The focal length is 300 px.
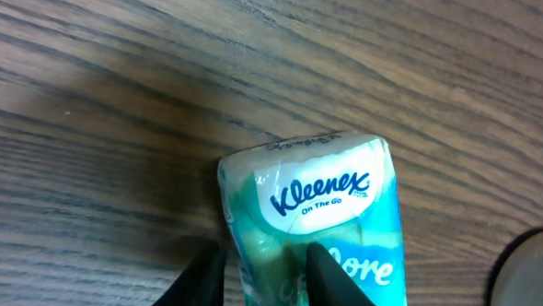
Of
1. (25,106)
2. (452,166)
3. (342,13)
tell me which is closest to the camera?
(25,106)

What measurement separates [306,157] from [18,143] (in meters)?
0.081

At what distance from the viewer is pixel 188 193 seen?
0.325 feet

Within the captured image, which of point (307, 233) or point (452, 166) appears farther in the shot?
point (452, 166)

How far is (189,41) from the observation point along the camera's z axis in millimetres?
91

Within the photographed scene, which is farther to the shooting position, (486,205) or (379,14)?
(486,205)

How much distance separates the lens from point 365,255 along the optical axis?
0.295 ft

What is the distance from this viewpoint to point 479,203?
137 millimetres

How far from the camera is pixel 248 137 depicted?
0.333 feet

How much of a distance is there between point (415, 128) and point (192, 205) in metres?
0.091

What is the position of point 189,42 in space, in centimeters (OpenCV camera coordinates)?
(-2.5, -3.4, 9.1)

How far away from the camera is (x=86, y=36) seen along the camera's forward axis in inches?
3.28

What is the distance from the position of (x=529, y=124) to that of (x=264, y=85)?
5.08 inches

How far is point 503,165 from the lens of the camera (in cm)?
13.7

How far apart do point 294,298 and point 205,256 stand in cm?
2.9

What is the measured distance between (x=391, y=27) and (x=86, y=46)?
0.102m

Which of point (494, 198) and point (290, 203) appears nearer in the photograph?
point (290, 203)

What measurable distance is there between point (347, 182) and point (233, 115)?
4.2 cm

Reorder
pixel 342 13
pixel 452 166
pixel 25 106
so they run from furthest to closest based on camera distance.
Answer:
1. pixel 452 166
2. pixel 342 13
3. pixel 25 106

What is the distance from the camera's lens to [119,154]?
9.1 cm

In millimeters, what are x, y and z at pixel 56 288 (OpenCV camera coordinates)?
(-67, 42, 93)

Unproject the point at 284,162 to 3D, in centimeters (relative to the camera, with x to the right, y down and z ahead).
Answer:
(0.4, 0.3, 8.3)

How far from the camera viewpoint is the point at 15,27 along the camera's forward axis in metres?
0.079
